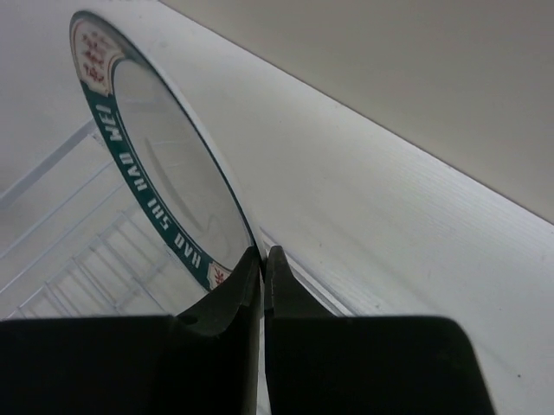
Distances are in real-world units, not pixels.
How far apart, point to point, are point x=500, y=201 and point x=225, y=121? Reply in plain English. The actual distance between point x=500, y=201 and point x=225, y=121 is close to 29.3 cm.
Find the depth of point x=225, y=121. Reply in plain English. Seen from the camera, point x=225, y=121 lies at a depth of 36.7 cm.
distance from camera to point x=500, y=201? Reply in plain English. The range from the camera to point x=500, y=201 is 33.7 cm.
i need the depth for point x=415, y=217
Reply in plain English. From the lens, point x=415, y=217 is about 33.3 cm away.
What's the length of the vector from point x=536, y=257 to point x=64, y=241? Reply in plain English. From point x=536, y=257 to point x=64, y=241 it is 45.4 cm.
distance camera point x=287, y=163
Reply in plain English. Point x=287, y=163 lies at roughly 35.2 cm from the camera.
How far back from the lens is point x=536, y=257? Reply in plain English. Point x=536, y=257 has a depth from the camera of 32.0 cm.
